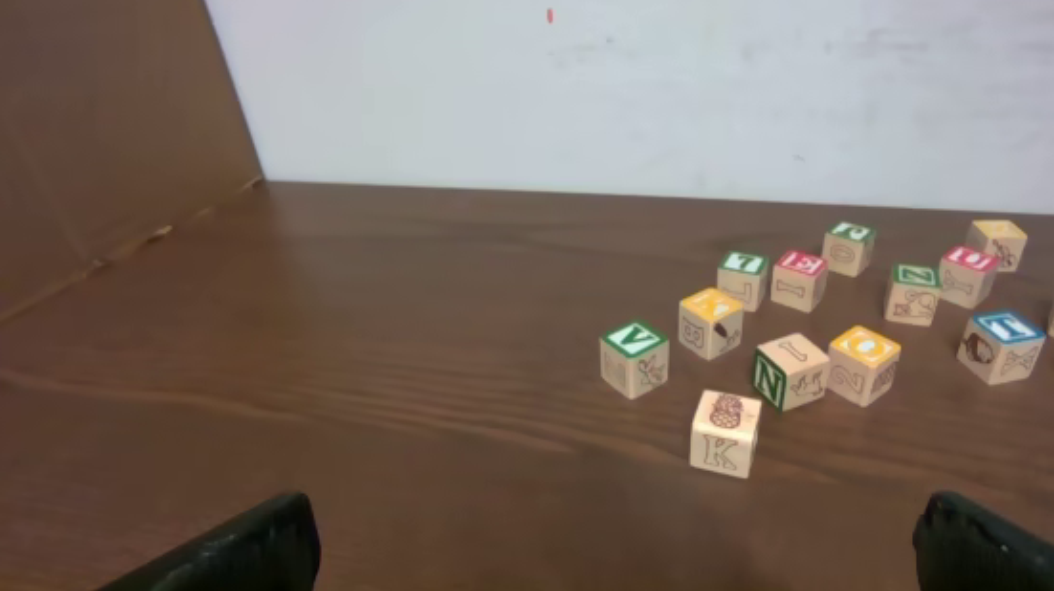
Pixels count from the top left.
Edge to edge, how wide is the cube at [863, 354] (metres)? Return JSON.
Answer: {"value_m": 0.041}
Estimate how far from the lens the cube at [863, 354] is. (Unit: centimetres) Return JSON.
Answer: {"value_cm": 34.6}
